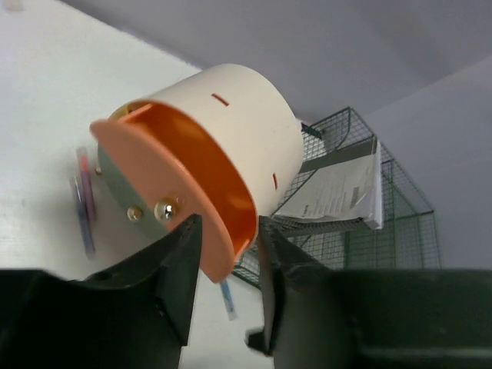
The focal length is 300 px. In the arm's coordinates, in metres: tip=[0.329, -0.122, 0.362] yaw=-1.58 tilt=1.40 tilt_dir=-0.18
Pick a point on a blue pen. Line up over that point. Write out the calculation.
Blue pen: pixel (78, 192)
Where the gripper would land: (51, 286)
Offset right in the image ≈ 0.002 m
Offset up in the image ≈ 0.130 m
Image right, in the arm's axes = (cos(yaw), sin(yaw)) = (cos(-1.58), sin(-1.58)) = (-0.009, -1.000)
Image up, in the arm's axes = (-sin(yaw), cos(yaw)) = (1.000, -0.009)
Move = offset right * image right + offset up * image up = 0.002 * (-0.009, -1.000) + 0.130 * (1.000, -0.009) = (0.130, -0.003) m
Goal = tip + move = (0.329, -0.122) + (0.130, -0.003) = (0.459, -0.125) m
Distance to move = sqrt(0.130^2 + (-0.003)^2) = 0.130 m
Already lined up (within 0.02 m)? 0.130 >= 0.02, so no
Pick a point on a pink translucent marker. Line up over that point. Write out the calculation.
Pink translucent marker: pixel (81, 151)
Where the gripper would land: (51, 286)
Offset right in the image ≈ -0.009 m (measured in the arm's xy plane; from this camera angle, the point appears right of the landing spot)
Offset up in the image ≈ 0.194 m
Image right, in the arm's axes = (cos(yaw), sin(yaw)) = (cos(-1.58), sin(-1.58)) = (-0.009, -1.000)
Image up, in the arm's axes = (-sin(yaw), cos(yaw)) = (1.000, -0.009)
Move = offset right * image right + offset up * image up = -0.009 * (-0.009, -1.000) + 0.194 * (1.000, -0.009) = (0.194, 0.007) m
Goal = tip + move = (0.329, -0.122) + (0.194, 0.007) = (0.523, -0.115) m
Distance to move = sqrt(0.194^2 + 0.007^2) = 0.194 m
Already lined up (within 0.02 m)? 0.194 >= 0.02, so no
